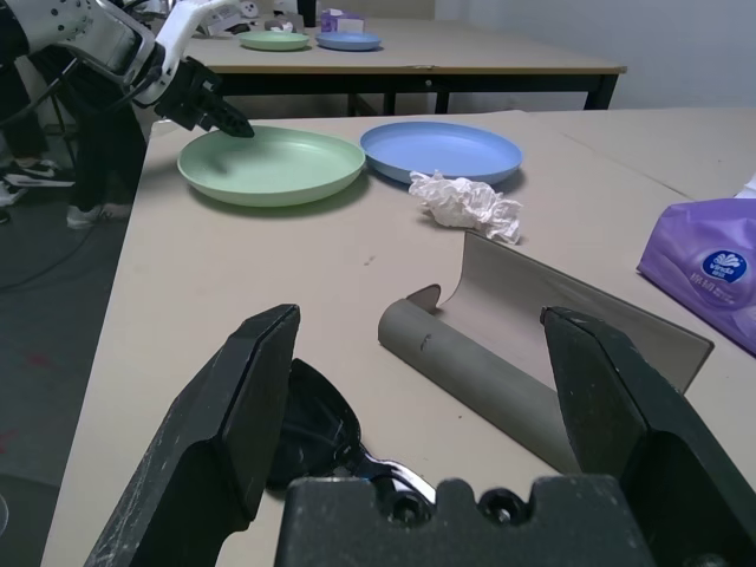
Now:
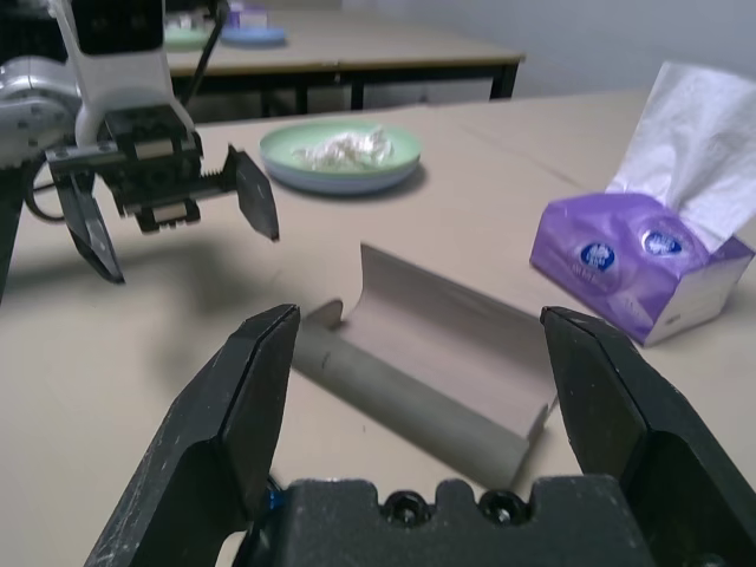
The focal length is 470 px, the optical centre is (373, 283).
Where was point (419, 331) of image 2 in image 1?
[519, 327]
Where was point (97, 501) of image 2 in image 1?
hidden
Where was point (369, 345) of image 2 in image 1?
[465, 335]
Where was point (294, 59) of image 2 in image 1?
[388, 63]
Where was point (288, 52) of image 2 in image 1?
[381, 56]
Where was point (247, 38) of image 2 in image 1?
[343, 41]
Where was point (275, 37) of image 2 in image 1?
[370, 41]
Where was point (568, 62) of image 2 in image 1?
[674, 76]
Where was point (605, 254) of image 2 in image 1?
[735, 263]
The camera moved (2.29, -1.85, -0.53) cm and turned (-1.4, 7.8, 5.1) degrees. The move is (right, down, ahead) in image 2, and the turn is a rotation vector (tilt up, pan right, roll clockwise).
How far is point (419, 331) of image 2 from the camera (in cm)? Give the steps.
Match in image 1: (519, 327)
Lens distortion: small
Without the rotation = (519, 327) rotated by (1.4, -7.8, -5.1) degrees = (454, 304)
Shift in x = 454 - 419 = 35 px
Pixels from centre = 454 - 373 = 81 px
Depth = (focal length * move right - pixels from centre * move ahead) / shift = (470 * 2.29 - 81 * (-0.53)) / 35 = (1076.3 - (-42.93)) / 35 = 1119.23 / 35 = 32.0 cm
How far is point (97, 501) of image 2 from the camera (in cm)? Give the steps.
Match in image 1: hidden, so can't triangulate
Depth ~ 20.8 cm
